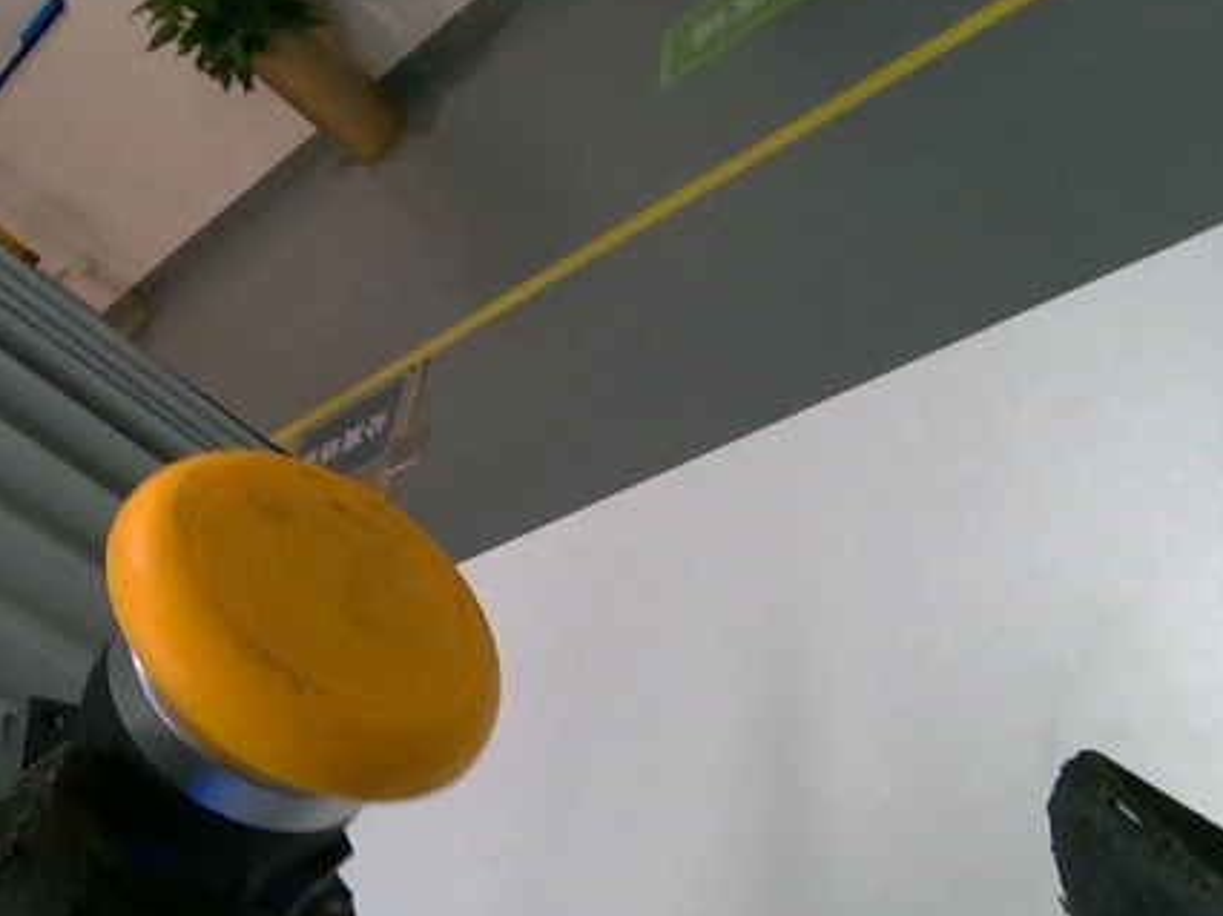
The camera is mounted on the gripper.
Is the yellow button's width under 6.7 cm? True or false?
True.

